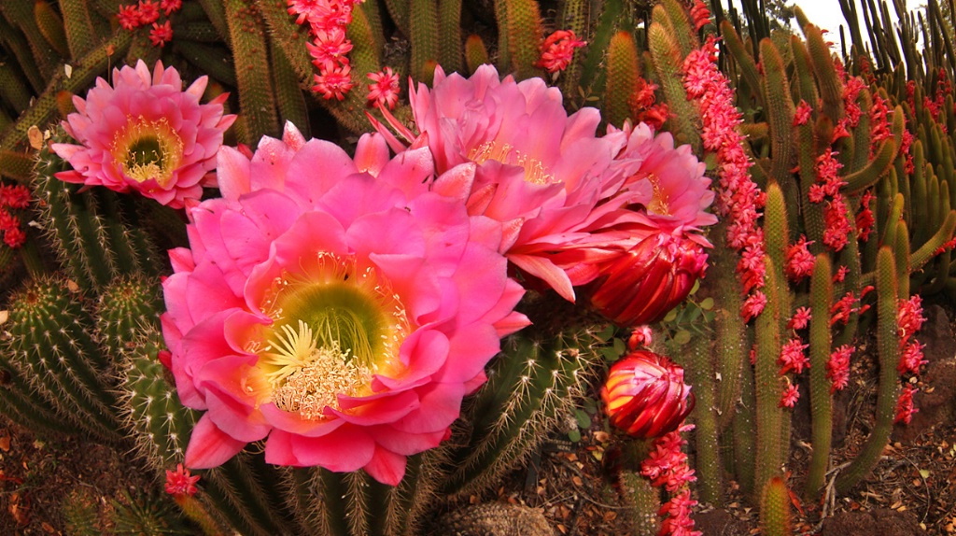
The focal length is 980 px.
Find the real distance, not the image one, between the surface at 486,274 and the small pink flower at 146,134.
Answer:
43.5 centimeters
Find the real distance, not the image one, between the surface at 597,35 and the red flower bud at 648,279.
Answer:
45.7 centimeters
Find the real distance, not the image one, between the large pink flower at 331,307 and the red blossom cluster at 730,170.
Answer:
59.1 centimeters
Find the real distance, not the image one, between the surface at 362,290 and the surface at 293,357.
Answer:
5.1 centimeters
